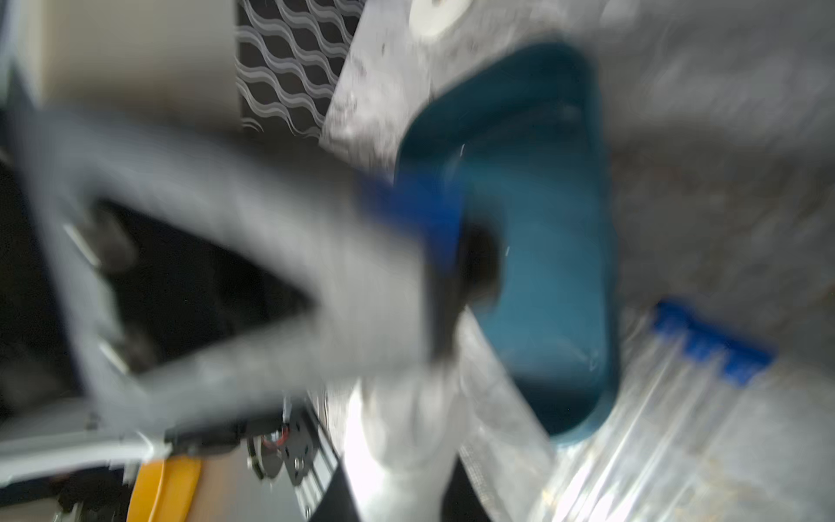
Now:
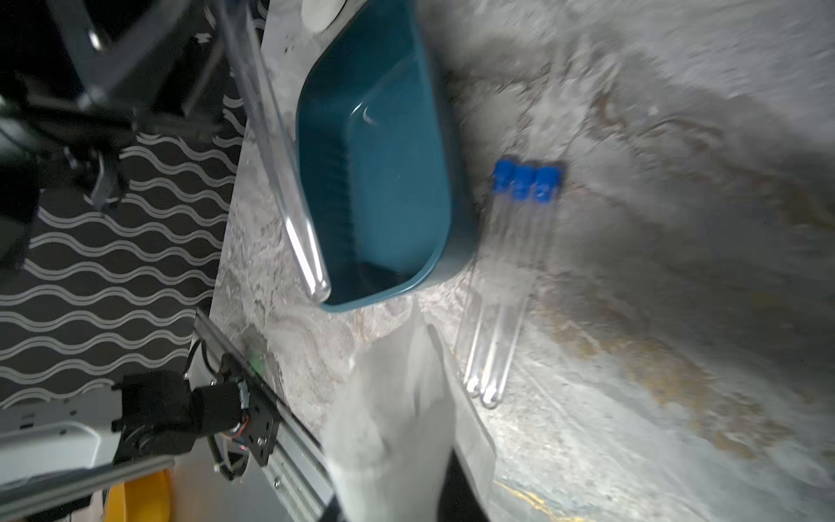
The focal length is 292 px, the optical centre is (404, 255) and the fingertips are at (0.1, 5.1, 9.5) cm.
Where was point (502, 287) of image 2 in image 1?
[640, 454]
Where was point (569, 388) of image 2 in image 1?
out of view
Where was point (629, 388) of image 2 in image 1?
out of view
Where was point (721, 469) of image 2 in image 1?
out of view
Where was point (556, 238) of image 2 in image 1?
[741, 432]
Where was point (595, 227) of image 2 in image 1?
[809, 449]
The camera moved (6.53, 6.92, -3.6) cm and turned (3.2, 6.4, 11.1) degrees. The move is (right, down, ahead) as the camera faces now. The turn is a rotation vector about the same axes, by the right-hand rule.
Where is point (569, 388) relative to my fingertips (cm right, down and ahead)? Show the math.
Same point in image 1: out of view, so can't triangulate
Depth by eye ≈ 18.2 cm
Right of the camera ≈ 10.3 cm
Down from the camera ≈ 7.7 cm
From the fingertips = (right, down, depth) - fingertips = (10.3, 7.7, 18.2) - (0.1, 5.1, 9.5) = (10.2, 2.6, 8.7) cm
Would the fingertips close on that exact spot? no
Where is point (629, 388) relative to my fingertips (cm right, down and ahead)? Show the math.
Same point in image 1: out of view, so can't triangulate
Depth by eye ≈ 16.3 cm
Right of the camera ≈ 12.6 cm
Down from the camera ≈ 6.9 cm
From the fingertips = (right, down, depth) - fingertips = (12.6, 6.9, 16.3) - (0.1, 5.1, 9.5) = (12.5, 1.8, 6.8) cm
Would the fingertips close on that exact spot? no
